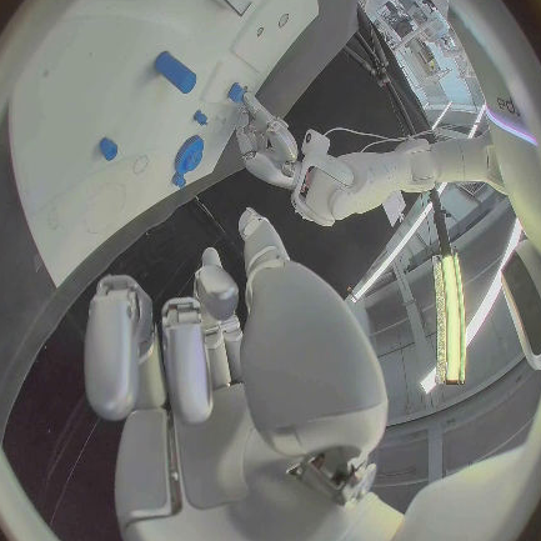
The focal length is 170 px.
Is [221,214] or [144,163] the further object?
[221,214]

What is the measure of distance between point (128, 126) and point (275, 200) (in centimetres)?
101.0

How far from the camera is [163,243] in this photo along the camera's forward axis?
34.25 inches

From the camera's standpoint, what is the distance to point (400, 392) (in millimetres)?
1837

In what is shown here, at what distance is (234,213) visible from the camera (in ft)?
3.65

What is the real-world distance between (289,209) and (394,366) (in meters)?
2.57

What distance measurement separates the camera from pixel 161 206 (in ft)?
0.99

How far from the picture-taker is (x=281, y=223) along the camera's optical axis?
3.668ft

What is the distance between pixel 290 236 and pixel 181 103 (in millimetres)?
1011

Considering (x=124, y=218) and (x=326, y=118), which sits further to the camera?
(x=326, y=118)

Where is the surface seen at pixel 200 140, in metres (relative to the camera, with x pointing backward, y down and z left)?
(-0.248, -0.181, 0.117)

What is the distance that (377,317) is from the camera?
2.61 m

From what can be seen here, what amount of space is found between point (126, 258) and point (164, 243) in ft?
0.76

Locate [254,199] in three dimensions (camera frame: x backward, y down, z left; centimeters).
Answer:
(-108.1, -37.4, 10.4)

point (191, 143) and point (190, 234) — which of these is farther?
point (190, 234)

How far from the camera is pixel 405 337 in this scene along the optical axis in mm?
2145

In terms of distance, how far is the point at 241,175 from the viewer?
1031 mm
